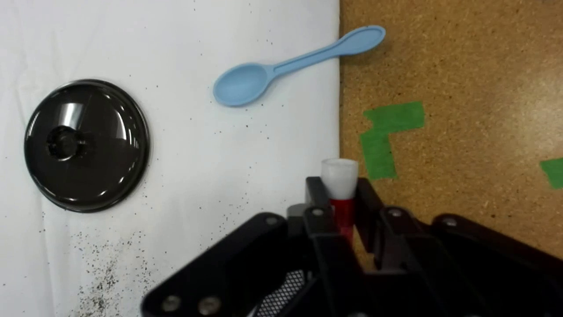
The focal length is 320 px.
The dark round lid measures 11.6 centimetres across.
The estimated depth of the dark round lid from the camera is 28.6 centimetres.
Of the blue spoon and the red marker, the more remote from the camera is the blue spoon.
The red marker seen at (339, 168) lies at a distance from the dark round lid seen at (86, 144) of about 24.0 centimetres.
